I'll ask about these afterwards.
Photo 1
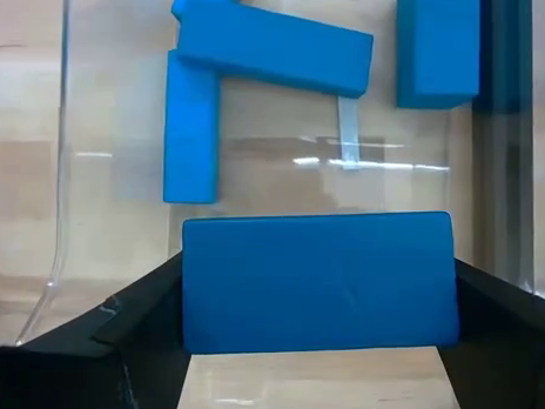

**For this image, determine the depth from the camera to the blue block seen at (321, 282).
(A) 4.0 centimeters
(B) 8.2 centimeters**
B

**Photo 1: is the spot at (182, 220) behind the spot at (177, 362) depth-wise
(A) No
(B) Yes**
B

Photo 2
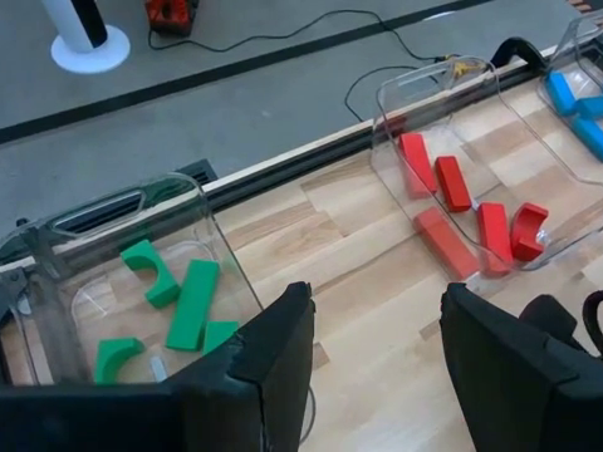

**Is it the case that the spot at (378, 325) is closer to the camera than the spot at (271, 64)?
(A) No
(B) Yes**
B

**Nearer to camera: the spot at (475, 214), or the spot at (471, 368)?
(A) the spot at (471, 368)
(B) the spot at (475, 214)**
A

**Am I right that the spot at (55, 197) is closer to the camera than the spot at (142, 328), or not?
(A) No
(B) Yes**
A

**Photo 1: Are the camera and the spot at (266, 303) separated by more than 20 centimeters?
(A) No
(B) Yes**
A

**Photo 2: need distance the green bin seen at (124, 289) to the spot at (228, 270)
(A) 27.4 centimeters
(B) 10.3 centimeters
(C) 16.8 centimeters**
B

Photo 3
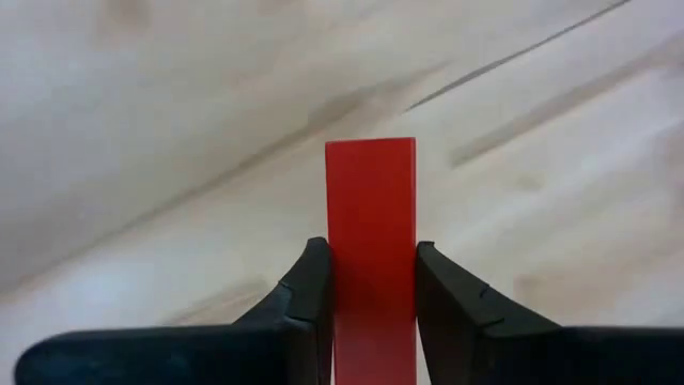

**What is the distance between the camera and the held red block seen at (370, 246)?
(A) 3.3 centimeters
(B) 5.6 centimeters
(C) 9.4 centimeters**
C

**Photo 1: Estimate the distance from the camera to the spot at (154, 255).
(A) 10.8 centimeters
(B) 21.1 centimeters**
B

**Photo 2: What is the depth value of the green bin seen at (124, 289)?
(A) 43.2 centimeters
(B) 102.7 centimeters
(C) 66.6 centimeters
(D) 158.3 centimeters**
A

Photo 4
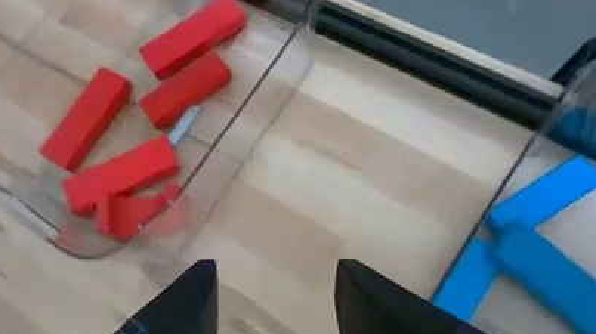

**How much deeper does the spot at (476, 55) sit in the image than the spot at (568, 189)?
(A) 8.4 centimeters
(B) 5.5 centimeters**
B

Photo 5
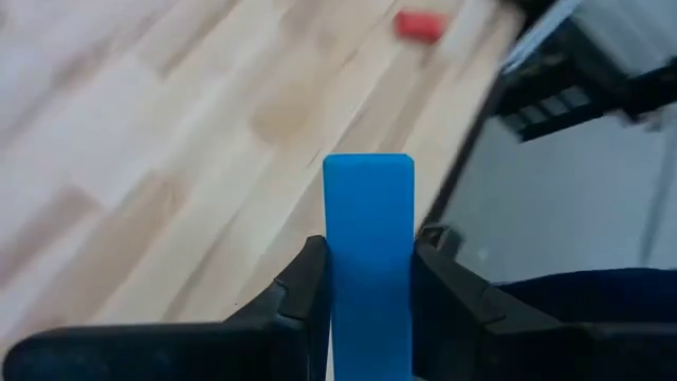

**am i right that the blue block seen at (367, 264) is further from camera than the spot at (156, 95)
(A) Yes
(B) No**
B

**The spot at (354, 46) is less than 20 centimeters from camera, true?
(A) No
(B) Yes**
A

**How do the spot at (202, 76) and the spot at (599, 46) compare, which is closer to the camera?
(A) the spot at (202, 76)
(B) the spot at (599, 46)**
A

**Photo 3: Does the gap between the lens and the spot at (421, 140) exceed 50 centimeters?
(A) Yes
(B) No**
B

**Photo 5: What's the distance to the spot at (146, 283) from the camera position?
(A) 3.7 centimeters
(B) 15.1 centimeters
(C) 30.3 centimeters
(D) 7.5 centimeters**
C

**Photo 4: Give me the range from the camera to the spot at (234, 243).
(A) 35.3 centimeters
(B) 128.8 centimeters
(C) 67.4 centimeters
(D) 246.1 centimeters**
A

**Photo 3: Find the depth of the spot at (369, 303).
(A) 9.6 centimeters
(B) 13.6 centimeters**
A

